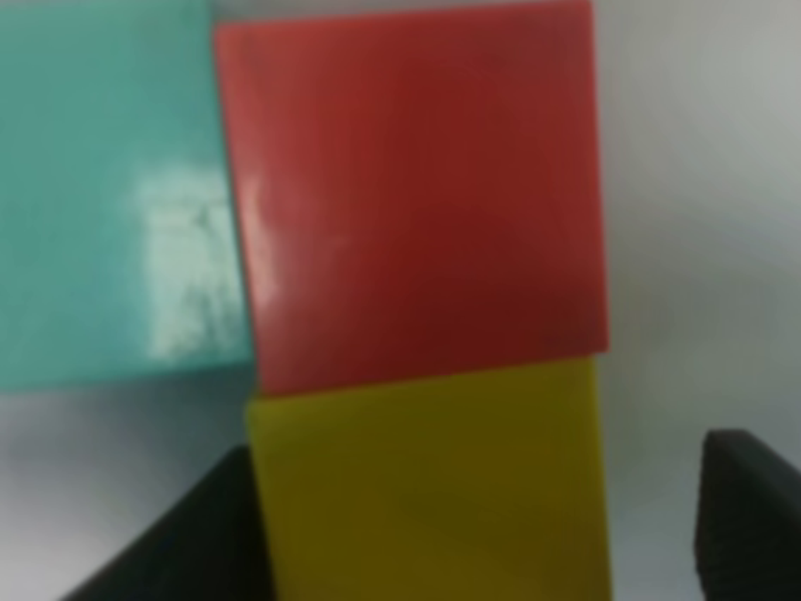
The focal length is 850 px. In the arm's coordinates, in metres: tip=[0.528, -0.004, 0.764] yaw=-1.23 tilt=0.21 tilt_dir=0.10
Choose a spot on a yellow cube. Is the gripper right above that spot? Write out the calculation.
Yellow cube: at (430, 481)
Spot straight below the gripper: (481, 486)
Error right in the image ≈ -0.007 m
Error up in the image ≈ 0.009 m
Image right, in the arm's axes = (cos(yaw), sin(yaw)) = (cos(-1.23), sin(-1.23)) = (0.334, -0.942)
Image up, in the arm's axes = (-sin(yaw), cos(yaw)) = (0.942, 0.334)
Move = error right × image right + error up × image up = -0.007 × (0.334, -0.942) + 0.009 × (0.942, 0.334) = (0.006, 0.010) m
Target = tip + move = (0.528, -0.004) + (0.006, 0.010) = (0.534, 0.006) m
Length of the move = √(0.006² + 0.010²) = 0.012 m
Lined up (within 0.02 m)? 0.012 < 0.02, so yes
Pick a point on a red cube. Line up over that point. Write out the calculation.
Red cube: at (416, 184)
Spot straight below the gripper: (481, 486)
Error right in the image ≈ -0.009 m
Error up in the image ≈ 0.044 m
Image right, in the arm's axes = (cos(yaw), sin(yaw)) = (cos(-1.23), sin(-1.23)) = (0.334, -0.942)
Image up, in the arm's axes = (-sin(yaw), cos(yaw)) = (0.942, 0.334)
Move = error right × image right + error up × image up = -0.009 × (0.334, -0.942) + 0.044 × (0.942, 0.334) = (0.038, 0.023) m
Target = tip + move = (0.528, -0.004) + (0.038, 0.023) = (0.566, 0.019) m
Length of the move = √(0.038² + 0.023²) = 0.044 m
Lined up to begin with (within 0.02 m)? 0.044 ≥ 0.02, so no
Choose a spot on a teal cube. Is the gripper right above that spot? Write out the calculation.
Teal cube: at (114, 184)
Spot straight below the gripper: (481, 486)
Error right in the image ≈ -0.043 m
Error up in the image ≈ 0.044 m
Image right, in the arm's axes = (cos(yaw), sin(yaw)) = (cos(-1.23), sin(-1.23)) = (0.334, -0.942)
Image up, in the arm's axes = (-sin(yaw), cos(yaw)) = (0.942, 0.334)
Move = error right × image right + error up × image up = -0.043 × (0.334, -0.942) + 0.044 × (0.942, 0.334) = (0.027, 0.055) m
Target = tip + move = (0.528, -0.004) + (0.027, 0.055) = (0.555, 0.051) m
Length of the move = √(0.027² + 0.055²) = 0.061 m
Lined up (within 0.02 m)? 0.061 ≥ 0.02, so no
